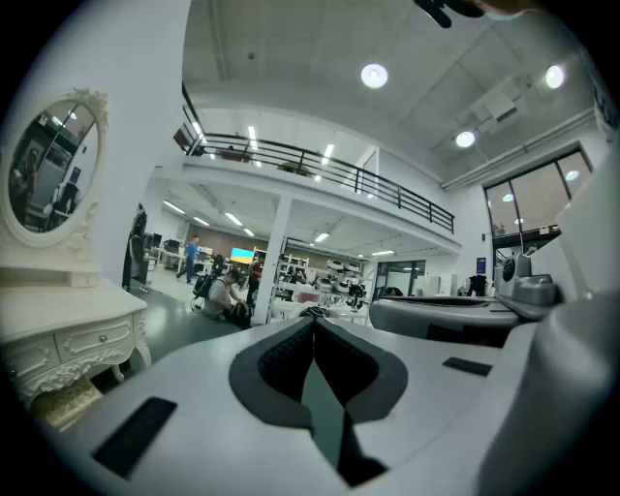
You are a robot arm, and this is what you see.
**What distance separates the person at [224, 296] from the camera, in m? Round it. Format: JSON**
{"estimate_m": 2.02}

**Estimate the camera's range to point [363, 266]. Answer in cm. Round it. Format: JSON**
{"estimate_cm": 515}

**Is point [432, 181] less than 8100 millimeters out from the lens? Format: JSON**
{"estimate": true}

